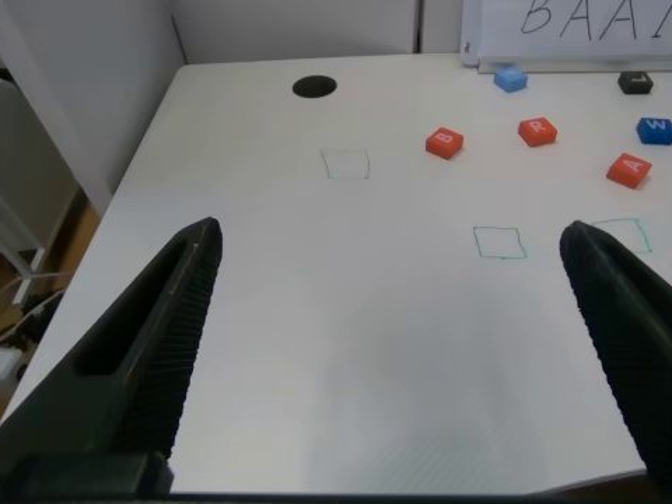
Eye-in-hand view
Query: camera distance: point x=335, y=475 less than point x=135, y=189? (yes/no)
Result: Yes
Query: camera distance: point x=503, y=170 less than point x=51, y=311? (yes/no)
Result: Yes
Query: camera distance: point x=121, y=97 less than point x=346, y=374? (yes/no)
Result: No
Query: what depth is point x=472, y=443 at
Use cm. Roughly is fine.
Result: It's 29 centimeters away.
Query: Please determine how far apart point x=335, y=475 and point x=121, y=97 are. Use cm. Roughly is fine.
Result: About 47 centimeters.
Query: Report the point-to-point distance between point x=135, y=189 and point x=503, y=170. Use cm. Roughly is fine.
Result: They're about 39 centimeters apart.
